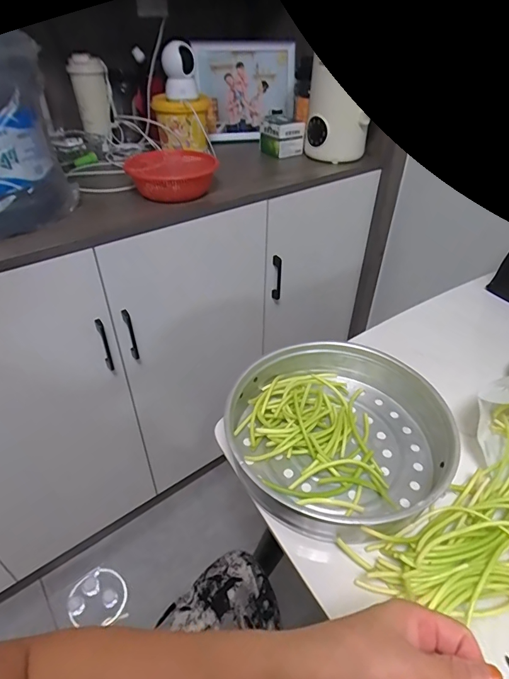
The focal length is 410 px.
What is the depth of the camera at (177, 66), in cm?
92.3
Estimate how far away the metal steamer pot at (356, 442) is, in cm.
50.3
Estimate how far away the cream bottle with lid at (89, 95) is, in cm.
102.3
